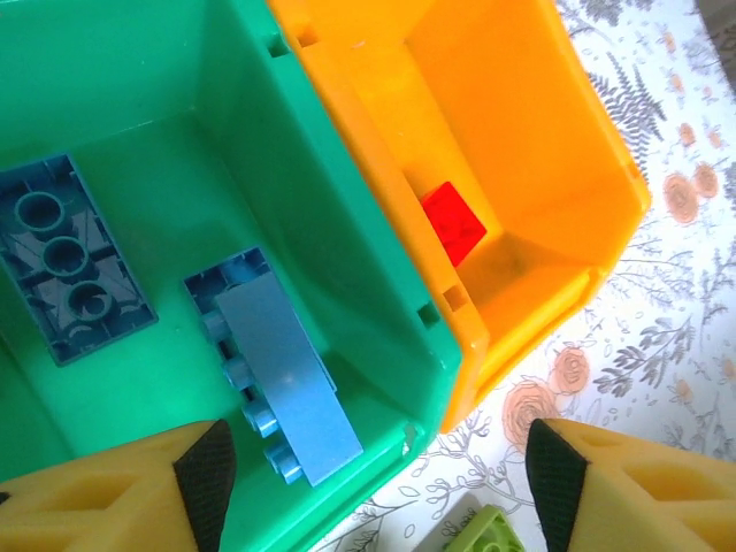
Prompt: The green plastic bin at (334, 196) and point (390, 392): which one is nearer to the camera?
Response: Of the green plastic bin at (334, 196) and point (390, 392), the lower depth value goes to the green plastic bin at (334, 196).

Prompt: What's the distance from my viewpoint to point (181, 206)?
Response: The z-distance from the camera to point (181, 206) is 180 mm.

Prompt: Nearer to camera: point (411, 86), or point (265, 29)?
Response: From the camera's viewpoint, the closer of point (411, 86) and point (265, 29) is point (265, 29).

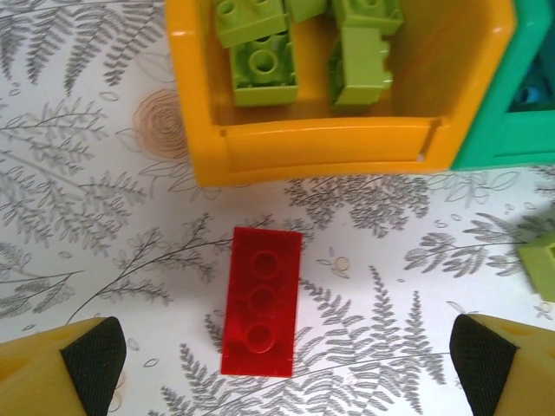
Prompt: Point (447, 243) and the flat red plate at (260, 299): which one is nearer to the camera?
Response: Of point (447, 243) and the flat red plate at (260, 299), the lower depth value goes to the flat red plate at (260, 299).

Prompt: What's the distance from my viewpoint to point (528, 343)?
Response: The z-distance from the camera to point (528, 343) is 71 mm.

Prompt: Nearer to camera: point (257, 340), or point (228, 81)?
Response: From the camera's viewpoint, the closer of point (257, 340) and point (228, 81) is point (257, 340).

